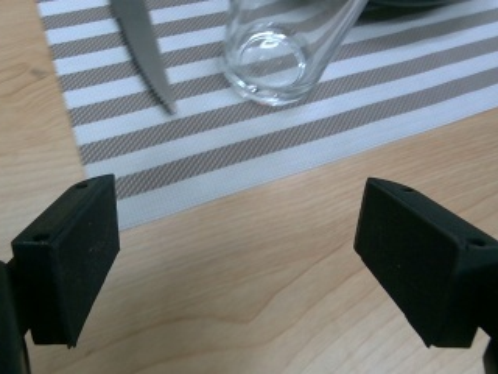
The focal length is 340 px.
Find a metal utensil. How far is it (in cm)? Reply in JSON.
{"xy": [154, 78], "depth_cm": 18.2}
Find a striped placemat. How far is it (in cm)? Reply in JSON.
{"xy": [430, 66], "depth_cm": 21.0}
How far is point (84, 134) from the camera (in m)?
0.170
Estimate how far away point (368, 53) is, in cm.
20.9
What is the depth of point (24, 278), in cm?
6.8
